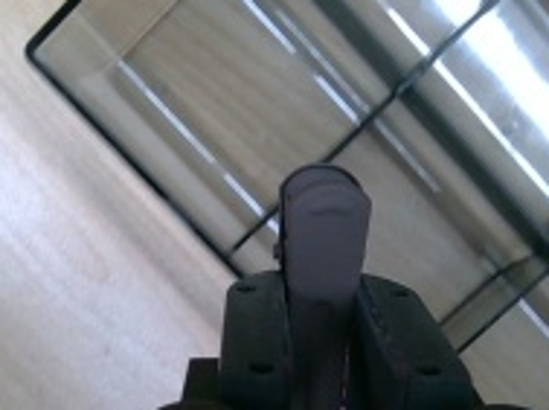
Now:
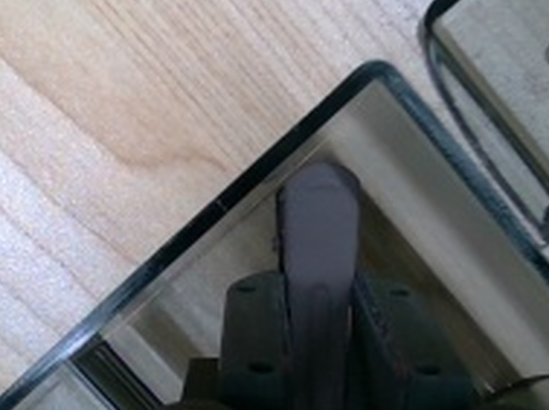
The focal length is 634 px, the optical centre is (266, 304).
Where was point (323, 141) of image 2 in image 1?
out of view
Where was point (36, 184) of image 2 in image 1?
out of view
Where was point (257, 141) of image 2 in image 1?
out of view
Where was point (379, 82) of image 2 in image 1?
out of view
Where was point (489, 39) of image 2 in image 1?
out of view
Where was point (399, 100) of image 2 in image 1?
out of view
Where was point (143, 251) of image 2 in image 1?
out of view
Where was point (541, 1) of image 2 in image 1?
out of view
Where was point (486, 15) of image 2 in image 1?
out of view
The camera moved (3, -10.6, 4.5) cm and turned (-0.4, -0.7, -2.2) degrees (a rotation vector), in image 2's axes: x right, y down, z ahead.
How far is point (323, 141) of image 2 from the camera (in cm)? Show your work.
Match in image 1: out of view, so can't triangulate
Depth ≈ 11.6 cm
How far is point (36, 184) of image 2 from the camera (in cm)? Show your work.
Match in image 1: out of view, so can't triangulate
Depth ≈ 12.1 cm
